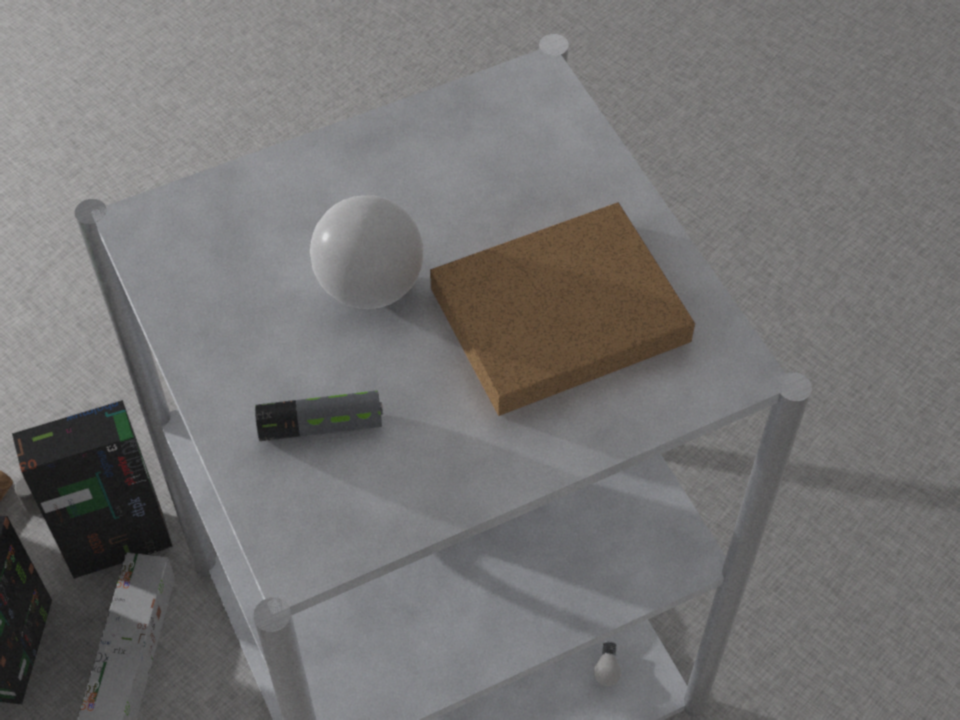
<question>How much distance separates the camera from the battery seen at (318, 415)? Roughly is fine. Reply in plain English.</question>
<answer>Looking through the camera, the battery seen at (318, 415) is about 89 centimetres away.</answer>
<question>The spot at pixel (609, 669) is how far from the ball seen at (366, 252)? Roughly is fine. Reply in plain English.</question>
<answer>In the real scene, the ball seen at (366, 252) and the spot at pixel (609, 669) are separated by 56 centimetres, point to point.</answer>
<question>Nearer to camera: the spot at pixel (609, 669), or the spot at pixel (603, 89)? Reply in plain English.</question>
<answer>The spot at pixel (609, 669) and the spot at pixel (603, 89) differ in depth, and the closer of them is the spot at pixel (609, 669).</answer>
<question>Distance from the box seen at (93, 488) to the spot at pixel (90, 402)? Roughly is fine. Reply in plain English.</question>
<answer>From the spot at pixel (90, 402) to the box seen at (93, 488) it is 23 centimetres.</answer>
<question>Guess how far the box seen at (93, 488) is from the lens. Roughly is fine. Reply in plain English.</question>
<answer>The distance from the camera to the box seen at (93, 488) is 130 centimetres.</answer>
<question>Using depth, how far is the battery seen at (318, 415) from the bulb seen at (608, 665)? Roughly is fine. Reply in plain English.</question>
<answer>The estimated distance from the bulb seen at (608, 665) to the battery seen at (318, 415) is 54 centimetres.</answer>
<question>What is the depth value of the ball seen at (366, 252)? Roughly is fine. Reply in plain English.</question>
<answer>Relative to the camera, the ball seen at (366, 252) sits at a depth of 90 centimetres.</answer>
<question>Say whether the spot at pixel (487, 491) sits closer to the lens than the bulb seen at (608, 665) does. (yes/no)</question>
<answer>Yes.</answer>
